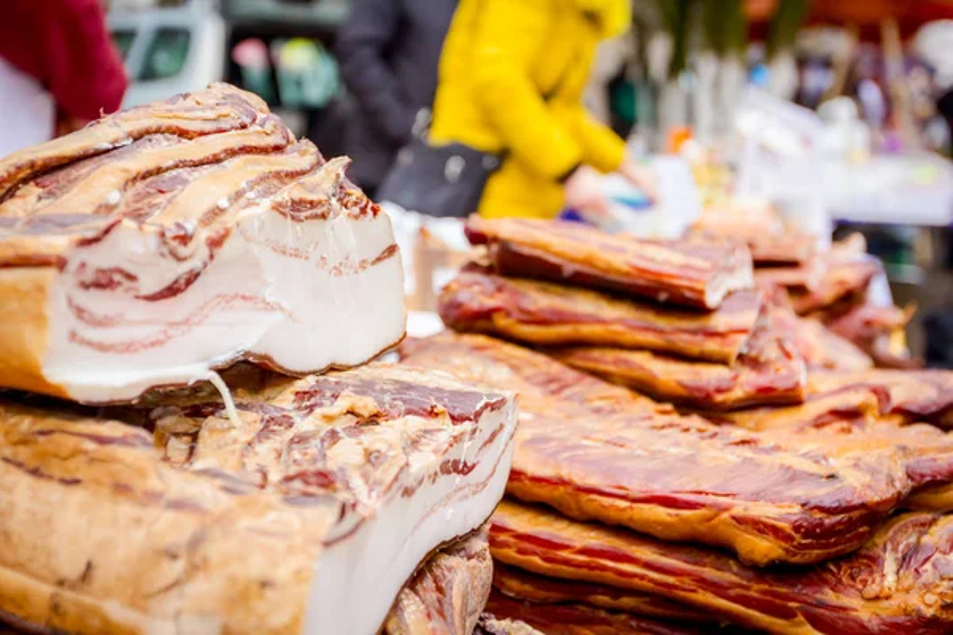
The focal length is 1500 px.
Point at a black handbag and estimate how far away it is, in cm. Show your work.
Pixel: (439, 178)
Edges: (381, 184), (497, 169)
Size in pixels = sqrt((497 - 381)^2 + (184 - 169)^2) = 117 px
Actual size: about 26.0 cm
Depth = focal length * actual size / size in pixels = 1500 * 26.0 / 117 = 333.3 cm
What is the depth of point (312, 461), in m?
1.48
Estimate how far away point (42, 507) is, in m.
1.44
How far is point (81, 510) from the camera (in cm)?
142.8
